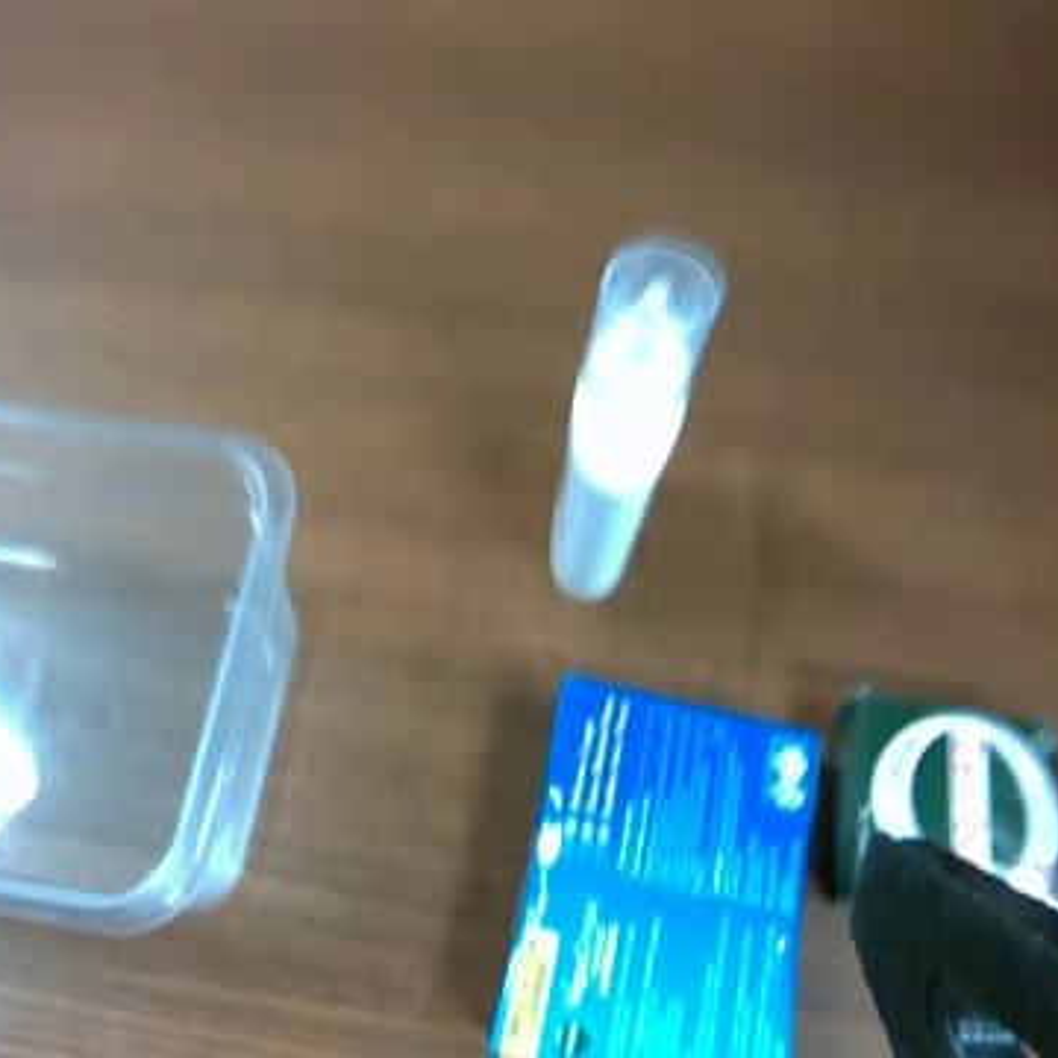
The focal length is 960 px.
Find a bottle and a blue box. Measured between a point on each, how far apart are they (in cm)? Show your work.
Bottle: at (662, 280), depth: about 24.0 cm
Blue box: at (650, 971), depth: about 26.2 cm
Difference across the image: about 18.5 cm
Depth difference = 26.2 - 24.0 = 2.2 cm
Distance = sqrt(difference across the image^2 + depth difference^2) = sqrt(18.5^2 + 2.2^2) = 18.6 cm
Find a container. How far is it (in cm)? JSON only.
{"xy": [4, 650], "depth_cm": 34.6}
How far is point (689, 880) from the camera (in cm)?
27.2
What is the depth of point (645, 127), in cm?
45.4
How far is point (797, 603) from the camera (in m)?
0.345
